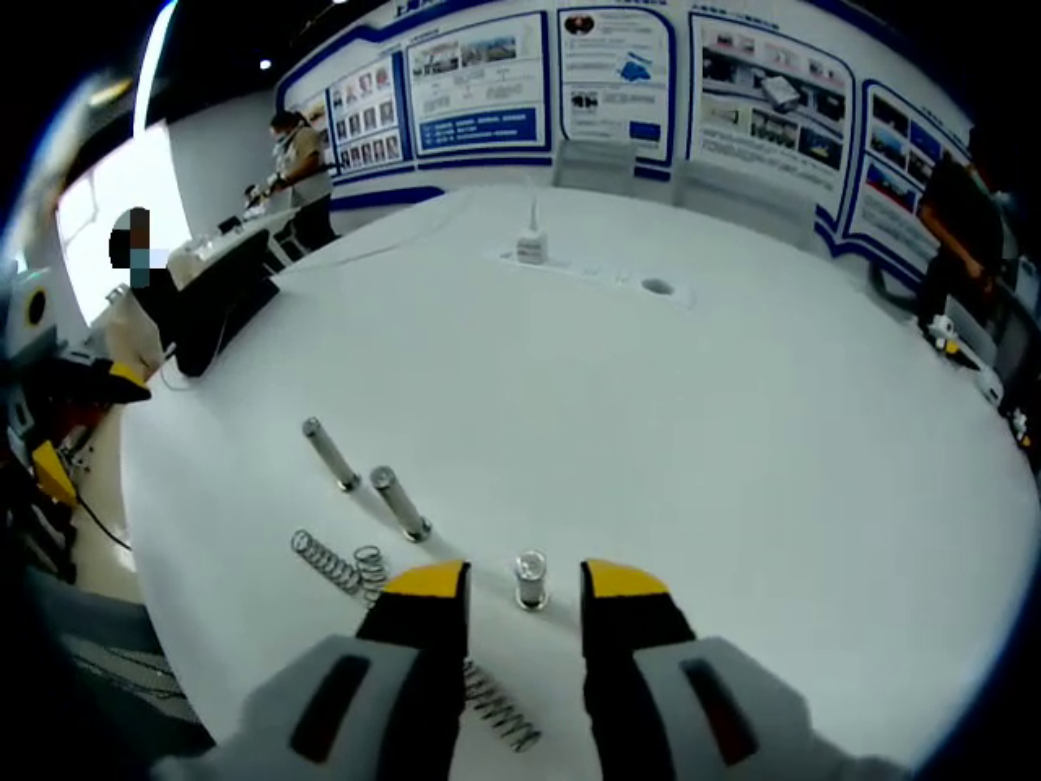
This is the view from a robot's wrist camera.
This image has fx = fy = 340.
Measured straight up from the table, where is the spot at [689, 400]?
0.0 in
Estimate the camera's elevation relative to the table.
7.0 in
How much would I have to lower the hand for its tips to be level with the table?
1.7 in
